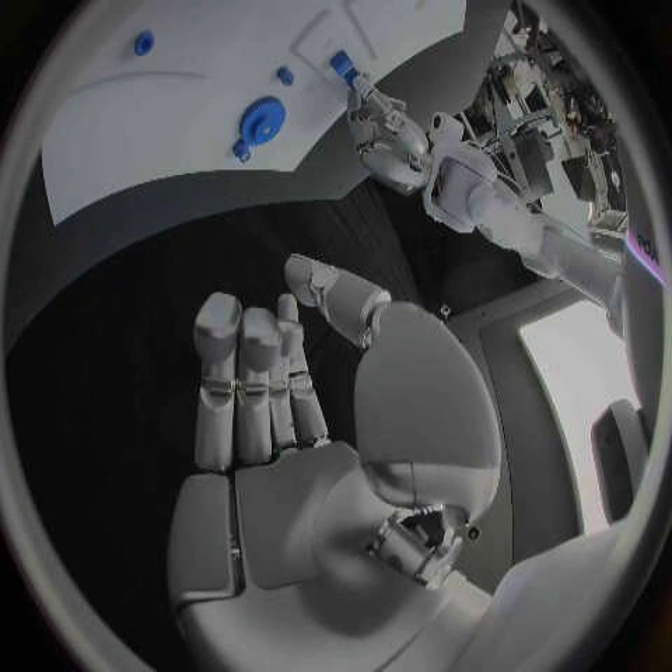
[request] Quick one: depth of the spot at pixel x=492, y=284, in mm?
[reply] 2676mm, roughly.
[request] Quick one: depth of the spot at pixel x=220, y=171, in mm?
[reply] 204mm, roughly.
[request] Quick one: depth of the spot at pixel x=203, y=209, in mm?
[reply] 246mm, roughly.
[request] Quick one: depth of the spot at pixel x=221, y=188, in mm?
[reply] 237mm, roughly.
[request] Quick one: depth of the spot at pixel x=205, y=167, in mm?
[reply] 175mm, roughly.
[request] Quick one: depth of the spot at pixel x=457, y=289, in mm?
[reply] 3141mm, roughly.
